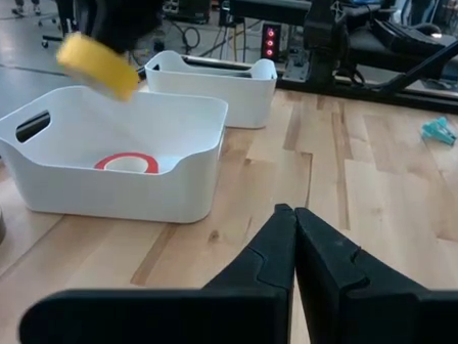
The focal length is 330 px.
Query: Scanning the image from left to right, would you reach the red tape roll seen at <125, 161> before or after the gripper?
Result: Before.
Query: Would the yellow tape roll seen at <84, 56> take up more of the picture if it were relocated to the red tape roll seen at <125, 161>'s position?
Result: No.
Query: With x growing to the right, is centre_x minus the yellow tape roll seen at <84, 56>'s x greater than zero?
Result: Yes.
